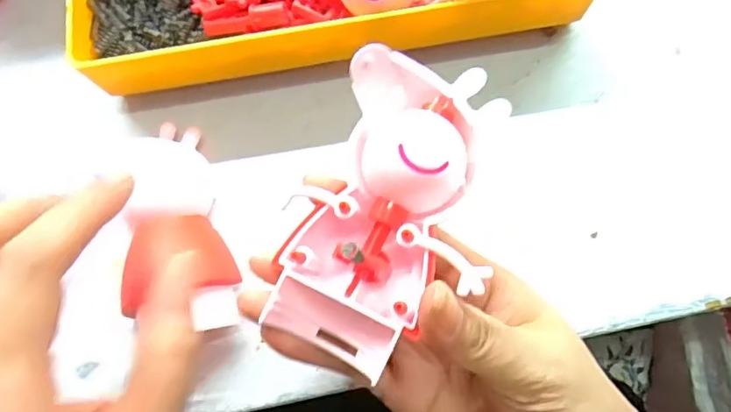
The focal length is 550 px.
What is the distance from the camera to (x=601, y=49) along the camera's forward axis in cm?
27.7

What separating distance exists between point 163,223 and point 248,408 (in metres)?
0.090

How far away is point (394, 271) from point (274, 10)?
138 millimetres

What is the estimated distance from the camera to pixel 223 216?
10.15 inches

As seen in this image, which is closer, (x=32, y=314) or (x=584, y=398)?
(x=32, y=314)

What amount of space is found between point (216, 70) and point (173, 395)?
0.149 metres

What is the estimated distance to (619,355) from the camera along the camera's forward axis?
38.7cm

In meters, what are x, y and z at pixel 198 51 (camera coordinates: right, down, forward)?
(-0.075, -0.070, 0.249)

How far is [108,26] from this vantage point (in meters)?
0.263

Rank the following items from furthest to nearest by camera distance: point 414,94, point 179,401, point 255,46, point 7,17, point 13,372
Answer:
point 7,17, point 255,46, point 414,94, point 179,401, point 13,372

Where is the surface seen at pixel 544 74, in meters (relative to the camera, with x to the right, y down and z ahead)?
(0.089, -0.066, 0.275)

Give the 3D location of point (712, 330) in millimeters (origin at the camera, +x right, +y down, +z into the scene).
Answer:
(224, 80, 357)

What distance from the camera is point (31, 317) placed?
154mm

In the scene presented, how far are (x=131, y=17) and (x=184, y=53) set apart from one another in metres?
0.042

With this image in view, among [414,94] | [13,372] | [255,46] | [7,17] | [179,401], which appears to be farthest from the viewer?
[7,17]

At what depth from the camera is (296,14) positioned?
0.846 ft

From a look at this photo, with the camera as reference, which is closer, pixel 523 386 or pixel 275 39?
pixel 523 386

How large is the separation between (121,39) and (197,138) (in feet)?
0.187

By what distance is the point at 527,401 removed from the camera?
0.600ft

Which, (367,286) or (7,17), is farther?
(7,17)

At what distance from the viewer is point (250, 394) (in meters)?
0.243

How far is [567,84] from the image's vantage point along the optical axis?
0.899ft

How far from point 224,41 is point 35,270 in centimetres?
13.4
